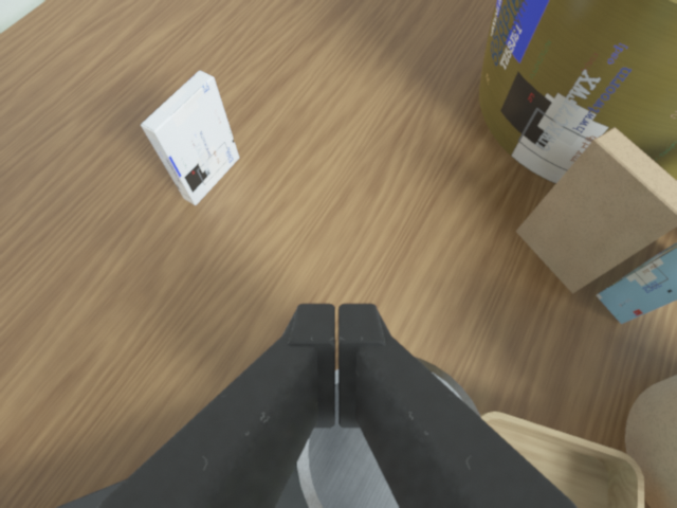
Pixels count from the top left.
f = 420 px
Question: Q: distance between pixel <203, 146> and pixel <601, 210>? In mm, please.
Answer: 253 mm

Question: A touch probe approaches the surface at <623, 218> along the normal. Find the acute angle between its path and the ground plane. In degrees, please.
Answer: 0°

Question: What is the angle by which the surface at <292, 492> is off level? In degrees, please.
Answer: 0°

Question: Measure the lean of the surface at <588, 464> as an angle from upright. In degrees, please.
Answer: 90°

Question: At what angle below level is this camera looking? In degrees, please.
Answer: 65°

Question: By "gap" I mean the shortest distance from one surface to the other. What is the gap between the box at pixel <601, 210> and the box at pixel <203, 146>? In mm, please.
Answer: 222 mm

